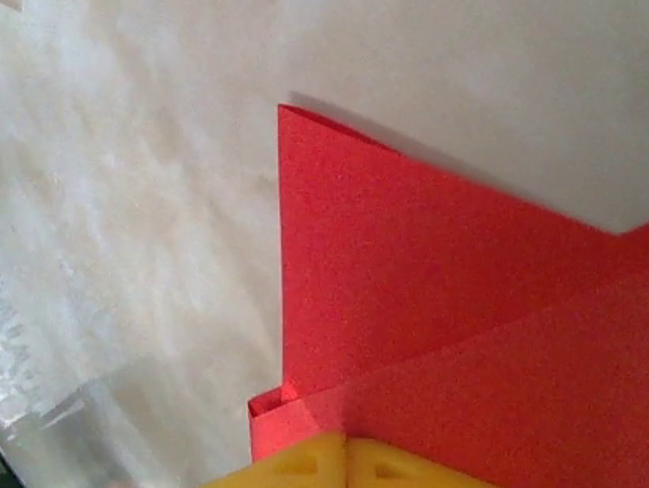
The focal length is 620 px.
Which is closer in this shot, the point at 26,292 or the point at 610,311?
the point at 610,311

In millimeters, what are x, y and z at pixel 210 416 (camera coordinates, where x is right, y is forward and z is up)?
(-23, 130, -36)

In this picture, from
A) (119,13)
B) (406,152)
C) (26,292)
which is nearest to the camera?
(406,152)

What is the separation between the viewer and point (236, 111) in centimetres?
8.6

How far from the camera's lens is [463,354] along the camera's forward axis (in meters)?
0.067

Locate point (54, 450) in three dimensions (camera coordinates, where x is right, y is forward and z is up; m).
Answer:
(-0.119, 0.279, -0.091)

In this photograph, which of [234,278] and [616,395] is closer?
[616,395]

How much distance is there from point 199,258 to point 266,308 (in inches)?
0.71

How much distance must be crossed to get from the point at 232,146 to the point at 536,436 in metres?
0.055

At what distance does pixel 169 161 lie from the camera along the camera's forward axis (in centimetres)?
10.5

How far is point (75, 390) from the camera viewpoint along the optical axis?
21.1 cm

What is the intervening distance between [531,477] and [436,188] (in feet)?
0.109

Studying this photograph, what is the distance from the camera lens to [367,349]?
0.080 metres

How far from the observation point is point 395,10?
6.0cm

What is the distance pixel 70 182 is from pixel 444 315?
0.107m

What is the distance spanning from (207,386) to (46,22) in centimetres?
7.8

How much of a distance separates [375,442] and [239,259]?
3.5 centimetres

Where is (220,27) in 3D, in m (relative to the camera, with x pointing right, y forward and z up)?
(-0.014, 0.082, 0.028)

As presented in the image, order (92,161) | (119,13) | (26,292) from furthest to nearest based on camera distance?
(26,292)
(92,161)
(119,13)

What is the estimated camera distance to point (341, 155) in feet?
0.233

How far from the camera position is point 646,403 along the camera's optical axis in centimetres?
5.3

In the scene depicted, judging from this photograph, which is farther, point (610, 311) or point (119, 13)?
point (119, 13)

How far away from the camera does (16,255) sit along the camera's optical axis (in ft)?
0.678
